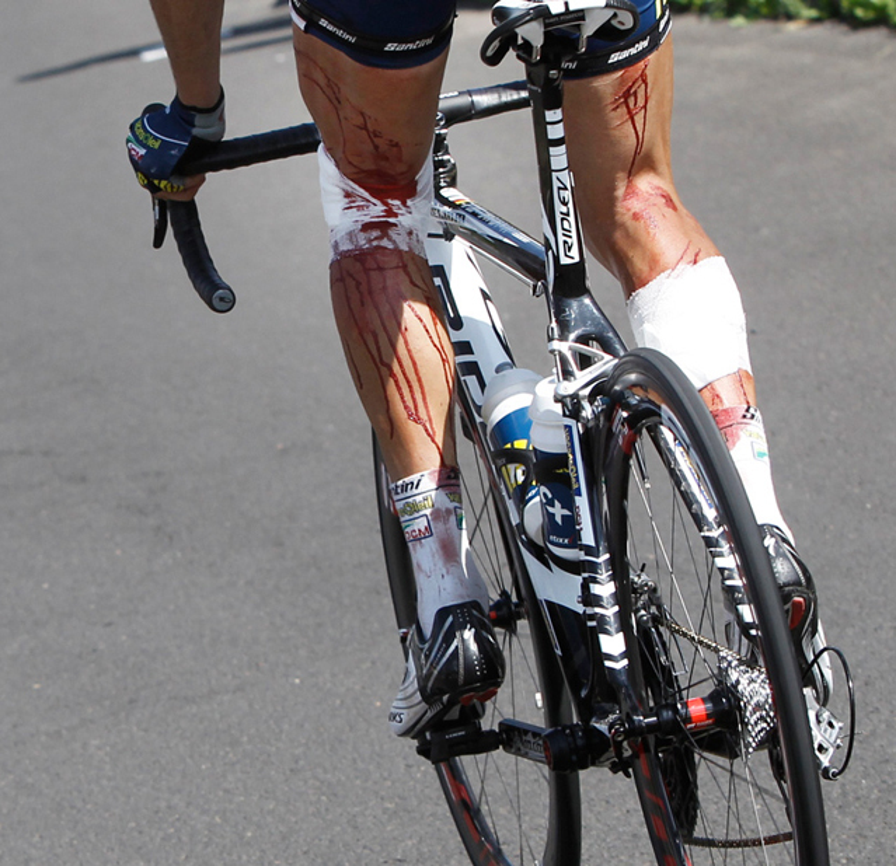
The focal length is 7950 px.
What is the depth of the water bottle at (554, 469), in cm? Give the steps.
Edges: (541, 379), (564, 560)
Physical size: about 17.0 cm
Size in the image = sqrt((564 - 541)^2 + (560 - 379)^2) = 182 px
Depth = focal length * physical size / size in the image = 7950 * 17.0 / 182 = 742.6 cm
